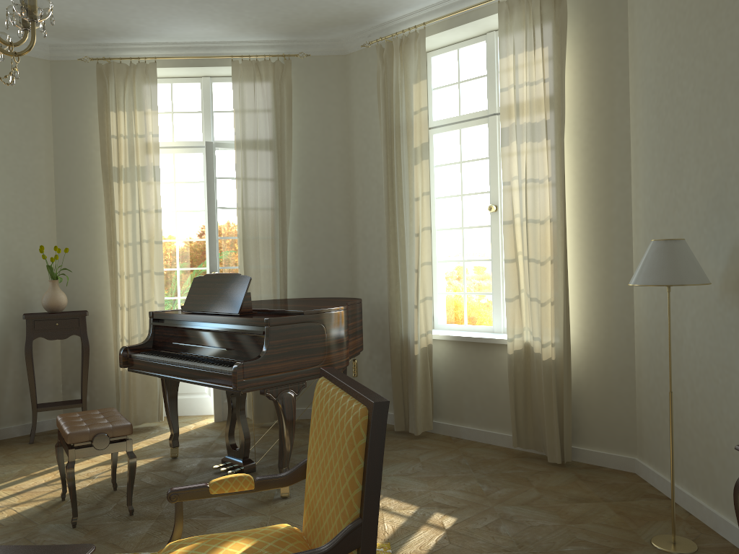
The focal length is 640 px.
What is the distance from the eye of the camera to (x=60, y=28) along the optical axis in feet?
18.3

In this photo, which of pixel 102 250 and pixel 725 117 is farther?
pixel 102 250

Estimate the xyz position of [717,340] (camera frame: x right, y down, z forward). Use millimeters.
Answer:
(1826, 335, 3357)

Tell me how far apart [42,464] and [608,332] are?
4.34 m

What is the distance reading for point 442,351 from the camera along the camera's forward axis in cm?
546

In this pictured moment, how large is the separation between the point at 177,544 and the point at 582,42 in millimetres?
4115

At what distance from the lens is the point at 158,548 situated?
133 inches

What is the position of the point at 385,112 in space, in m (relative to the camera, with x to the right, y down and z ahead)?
(0.14, -1.43, 5.55)

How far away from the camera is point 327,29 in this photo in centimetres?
578

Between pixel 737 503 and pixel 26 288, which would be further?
pixel 26 288

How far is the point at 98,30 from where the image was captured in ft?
18.5

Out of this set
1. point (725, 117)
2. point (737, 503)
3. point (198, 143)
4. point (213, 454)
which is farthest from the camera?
point (198, 143)

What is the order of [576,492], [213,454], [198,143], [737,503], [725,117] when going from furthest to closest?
1. [198,143]
2. [213,454]
3. [576,492]
4. [725,117]
5. [737,503]

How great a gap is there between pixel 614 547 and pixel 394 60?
4.07m

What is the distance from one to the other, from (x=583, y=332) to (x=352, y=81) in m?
3.20

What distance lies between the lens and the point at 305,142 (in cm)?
614

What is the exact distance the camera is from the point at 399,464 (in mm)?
4676

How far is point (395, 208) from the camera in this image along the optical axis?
556 centimetres

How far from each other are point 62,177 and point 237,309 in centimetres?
296

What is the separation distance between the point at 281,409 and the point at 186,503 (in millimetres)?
845

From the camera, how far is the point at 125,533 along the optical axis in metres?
3.59

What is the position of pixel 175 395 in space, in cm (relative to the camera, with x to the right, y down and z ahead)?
(-153, 94, 504)

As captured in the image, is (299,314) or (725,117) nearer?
(725,117)
